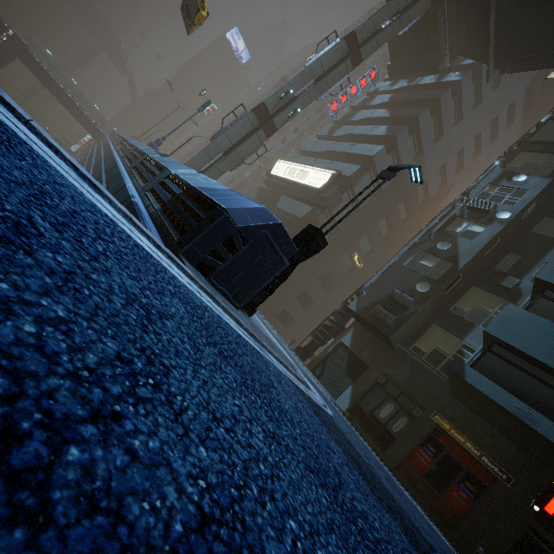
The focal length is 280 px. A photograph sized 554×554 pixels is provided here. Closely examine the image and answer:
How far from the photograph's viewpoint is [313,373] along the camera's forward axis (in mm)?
15828

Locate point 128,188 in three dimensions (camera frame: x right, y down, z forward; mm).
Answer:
(-4874, -2913, 9094)

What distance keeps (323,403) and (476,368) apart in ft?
21.6

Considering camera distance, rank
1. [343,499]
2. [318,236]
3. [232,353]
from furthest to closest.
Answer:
1. [318,236]
2. [232,353]
3. [343,499]

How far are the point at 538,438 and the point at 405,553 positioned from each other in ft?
30.0

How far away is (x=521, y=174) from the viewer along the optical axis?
51.6ft

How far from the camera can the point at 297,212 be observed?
25.3 meters

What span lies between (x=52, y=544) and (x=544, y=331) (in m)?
13.2

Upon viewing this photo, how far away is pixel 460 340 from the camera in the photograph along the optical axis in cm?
1333

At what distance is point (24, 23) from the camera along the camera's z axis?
236 ft

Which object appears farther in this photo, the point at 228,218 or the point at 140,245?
the point at 228,218

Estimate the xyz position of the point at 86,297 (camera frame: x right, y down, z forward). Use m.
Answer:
(-0.80, 0.08, 1.15)

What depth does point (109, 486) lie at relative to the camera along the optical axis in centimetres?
62

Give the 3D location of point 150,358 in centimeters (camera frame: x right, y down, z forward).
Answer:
(-56, 36, 122)

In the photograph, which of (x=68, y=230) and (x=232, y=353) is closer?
(x=68, y=230)

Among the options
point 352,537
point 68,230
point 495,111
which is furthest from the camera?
point 495,111

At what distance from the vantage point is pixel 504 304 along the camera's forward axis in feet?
44.3

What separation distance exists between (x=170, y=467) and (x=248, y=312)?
6.51 metres

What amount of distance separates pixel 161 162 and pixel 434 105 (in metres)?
28.2

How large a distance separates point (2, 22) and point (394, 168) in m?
52.5

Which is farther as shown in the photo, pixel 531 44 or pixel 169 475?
pixel 531 44

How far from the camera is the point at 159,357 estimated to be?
131cm

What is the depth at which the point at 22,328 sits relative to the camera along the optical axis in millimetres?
752
